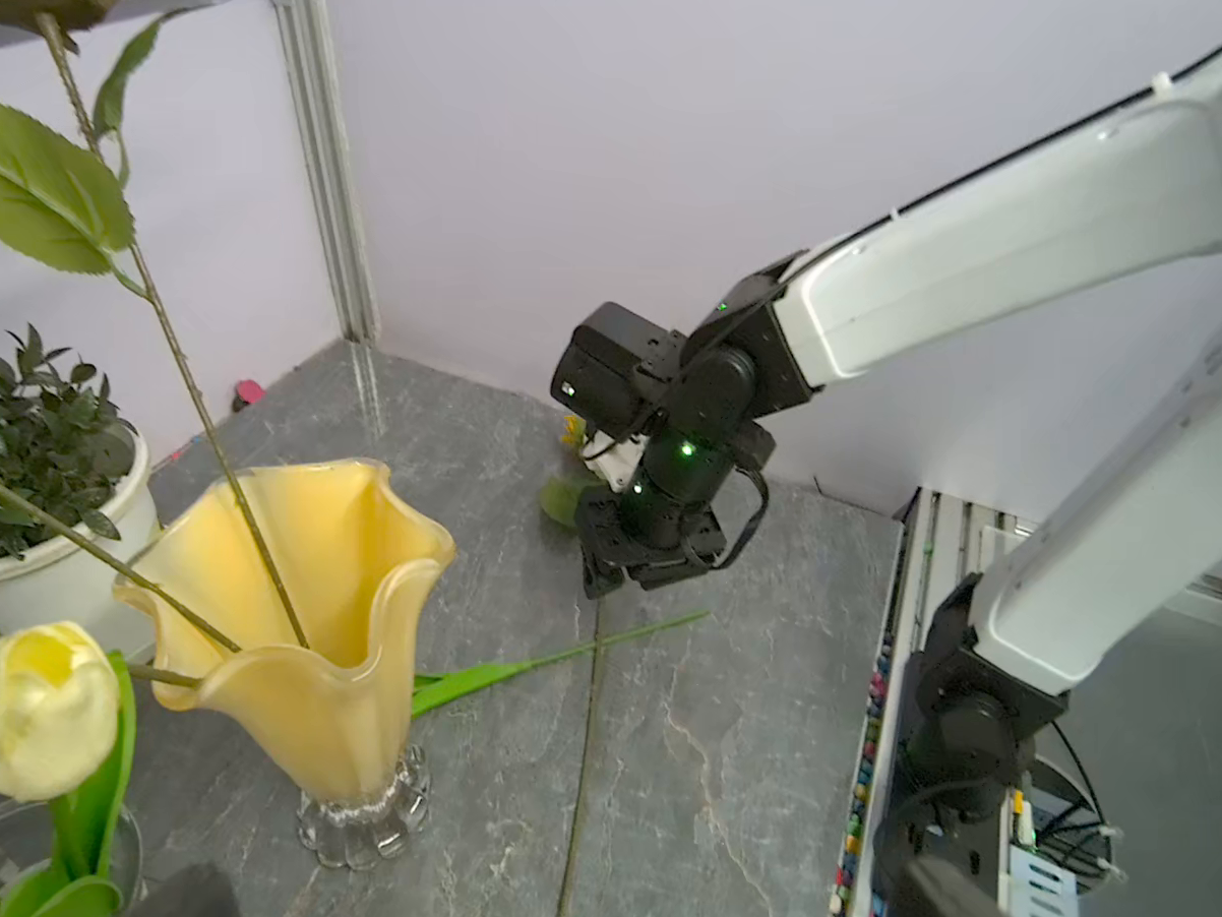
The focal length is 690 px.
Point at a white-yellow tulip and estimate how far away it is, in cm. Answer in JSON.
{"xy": [42, 681], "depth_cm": 16.2}
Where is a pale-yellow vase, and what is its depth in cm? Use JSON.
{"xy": [319, 702], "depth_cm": 30.9}
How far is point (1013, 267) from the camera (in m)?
0.263
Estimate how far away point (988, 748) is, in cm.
39.3
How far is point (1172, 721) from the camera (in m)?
0.519
